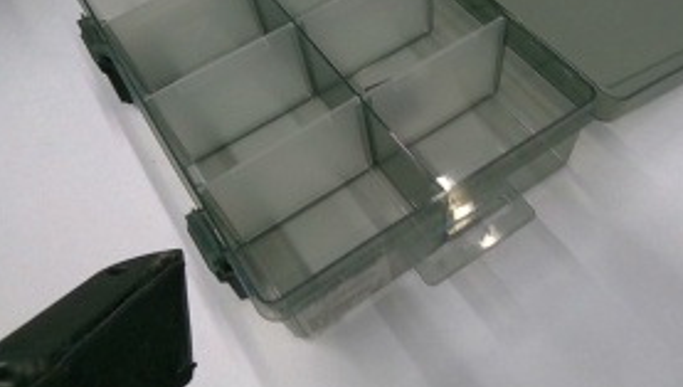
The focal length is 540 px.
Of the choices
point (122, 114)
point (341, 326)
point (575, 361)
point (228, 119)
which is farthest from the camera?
point (122, 114)

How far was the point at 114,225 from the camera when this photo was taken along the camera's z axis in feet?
0.754

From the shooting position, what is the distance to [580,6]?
0.823 ft

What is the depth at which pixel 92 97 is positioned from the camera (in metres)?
0.271

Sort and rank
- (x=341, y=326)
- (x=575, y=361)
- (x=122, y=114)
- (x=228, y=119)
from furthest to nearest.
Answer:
(x=122, y=114)
(x=228, y=119)
(x=341, y=326)
(x=575, y=361)

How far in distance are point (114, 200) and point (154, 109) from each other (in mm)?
53

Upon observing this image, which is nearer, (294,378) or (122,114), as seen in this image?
(294,378)

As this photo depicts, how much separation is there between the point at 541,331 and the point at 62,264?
18.7cm

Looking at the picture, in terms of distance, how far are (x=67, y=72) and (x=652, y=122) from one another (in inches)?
10.80

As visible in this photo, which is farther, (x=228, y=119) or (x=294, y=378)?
(x=228, y=119)

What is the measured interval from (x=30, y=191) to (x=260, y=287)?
0.470 ft

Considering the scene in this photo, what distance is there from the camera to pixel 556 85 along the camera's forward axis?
0.192 m

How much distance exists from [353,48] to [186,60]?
79 millimetres

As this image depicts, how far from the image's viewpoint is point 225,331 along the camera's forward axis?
0.198 m

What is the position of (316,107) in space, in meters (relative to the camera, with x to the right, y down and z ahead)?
(-0.010, -0.038, 0.243)

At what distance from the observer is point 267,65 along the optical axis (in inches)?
8.65

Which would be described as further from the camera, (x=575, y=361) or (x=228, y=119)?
(x=228, y=119)

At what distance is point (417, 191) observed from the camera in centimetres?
18.9

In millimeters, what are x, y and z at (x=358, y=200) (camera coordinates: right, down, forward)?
(7, 3, 215)

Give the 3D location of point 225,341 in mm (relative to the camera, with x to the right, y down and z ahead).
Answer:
(-41, 54, 196)

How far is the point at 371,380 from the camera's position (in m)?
0.179

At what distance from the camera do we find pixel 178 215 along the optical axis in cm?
22.8

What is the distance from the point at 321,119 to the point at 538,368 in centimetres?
11.2
